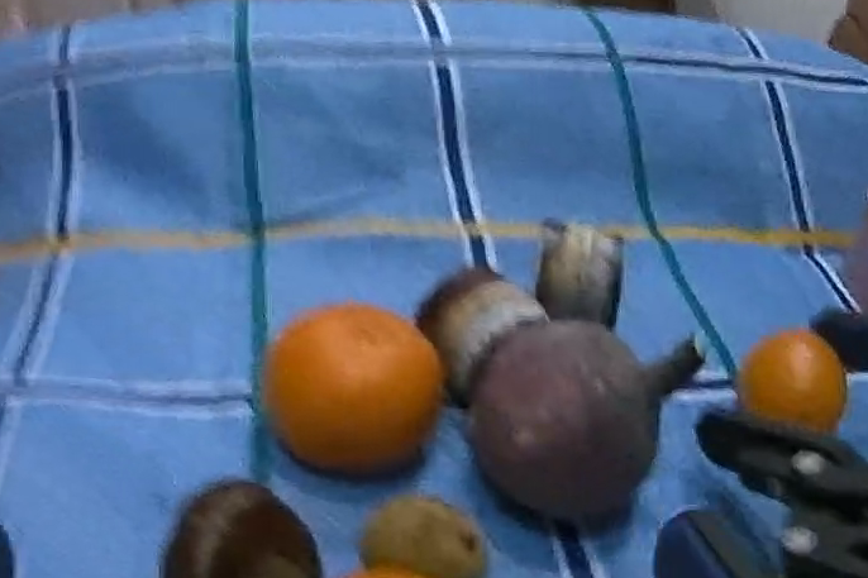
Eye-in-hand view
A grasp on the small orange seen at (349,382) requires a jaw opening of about 4.6 cm.
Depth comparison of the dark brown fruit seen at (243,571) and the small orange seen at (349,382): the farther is the small orange.
